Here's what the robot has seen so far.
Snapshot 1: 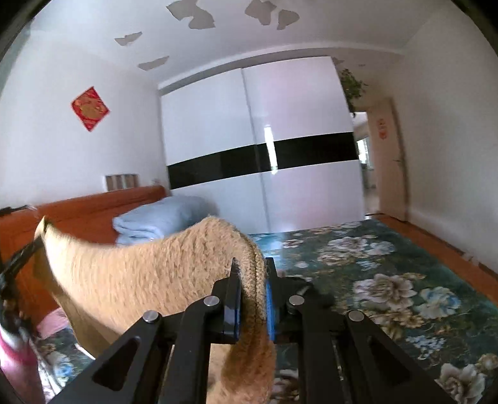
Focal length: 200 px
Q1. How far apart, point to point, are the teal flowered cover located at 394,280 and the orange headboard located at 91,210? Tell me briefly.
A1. Just about 68.1 inches.

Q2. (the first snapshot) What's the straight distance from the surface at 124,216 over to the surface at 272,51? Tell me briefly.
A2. Around 87.8 inches.

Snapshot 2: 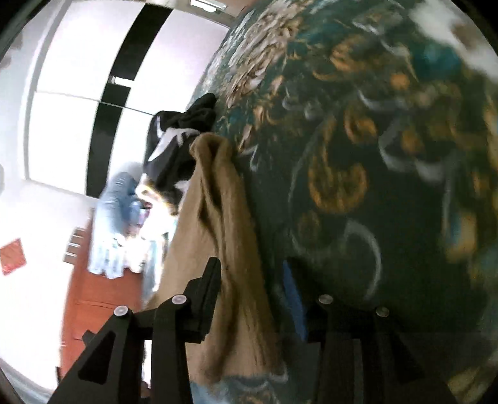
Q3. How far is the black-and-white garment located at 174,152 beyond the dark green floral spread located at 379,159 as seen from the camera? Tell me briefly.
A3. About 11.0 inches further away.

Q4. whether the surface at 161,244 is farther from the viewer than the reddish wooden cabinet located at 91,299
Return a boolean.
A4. False

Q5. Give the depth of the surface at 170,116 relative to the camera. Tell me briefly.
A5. Roughly 16.5 inches from the viewpoint.

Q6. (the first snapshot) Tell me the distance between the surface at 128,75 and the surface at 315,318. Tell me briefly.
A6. Somewhere around 97.0 inches.

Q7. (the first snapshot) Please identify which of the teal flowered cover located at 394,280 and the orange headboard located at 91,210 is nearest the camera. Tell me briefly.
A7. The teal flowered cover is in front.

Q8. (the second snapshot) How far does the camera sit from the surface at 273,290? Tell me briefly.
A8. It's roughly 5.1 inches from the lens.

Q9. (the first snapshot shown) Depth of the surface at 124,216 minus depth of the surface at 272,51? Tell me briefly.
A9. -23.8 inches.

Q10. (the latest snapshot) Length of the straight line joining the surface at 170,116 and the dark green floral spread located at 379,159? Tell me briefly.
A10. approx 18.2 inches

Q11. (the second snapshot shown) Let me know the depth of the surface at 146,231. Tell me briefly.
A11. 24.9 inches.

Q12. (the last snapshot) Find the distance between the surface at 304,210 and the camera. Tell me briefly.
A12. Close to 4.9 inches.

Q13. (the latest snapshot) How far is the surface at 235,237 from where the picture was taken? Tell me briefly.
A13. Roughly 6.0 inches.

